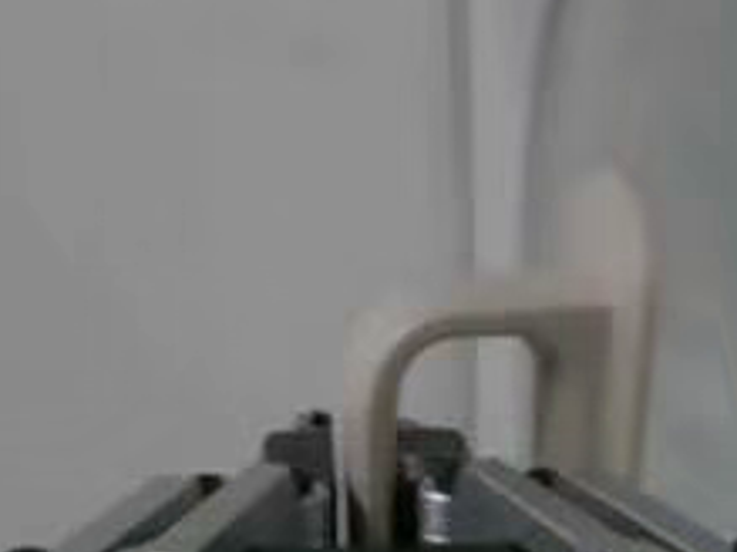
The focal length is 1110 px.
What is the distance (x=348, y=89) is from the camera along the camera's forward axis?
0.512 metres

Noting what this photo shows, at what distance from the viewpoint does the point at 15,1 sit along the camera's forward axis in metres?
0.480

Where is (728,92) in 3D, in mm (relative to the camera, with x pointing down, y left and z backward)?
(-42, -82, -257)

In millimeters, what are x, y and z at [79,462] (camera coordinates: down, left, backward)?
(88, 139, -529)

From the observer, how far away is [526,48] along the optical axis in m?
0.413

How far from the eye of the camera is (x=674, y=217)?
29.1 centimetres

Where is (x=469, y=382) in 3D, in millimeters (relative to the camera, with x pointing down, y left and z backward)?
(50, -47, -544)

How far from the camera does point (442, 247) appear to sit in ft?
1.751

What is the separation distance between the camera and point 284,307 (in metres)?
0.529

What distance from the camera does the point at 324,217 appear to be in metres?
0.523

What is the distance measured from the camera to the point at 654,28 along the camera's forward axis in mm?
294

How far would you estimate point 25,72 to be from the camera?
0.487 m
